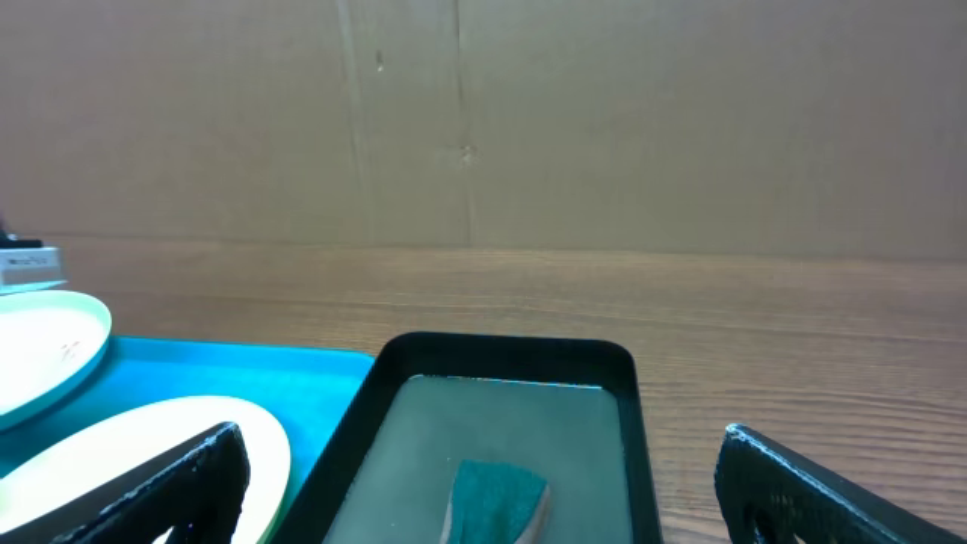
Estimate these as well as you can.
The along-axis distance from the fingertips to the green sponge works out to 11cm.
Viewed through the wrist-mounted camera, the green sponge is displaced vertically from the gripper's boresight by 15cm down.
The straight-line distance between the gripper tips and the black tray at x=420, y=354 is 30cm.
The left/right gap between the gripper fingers and the green sponge measures 1cm to the right.
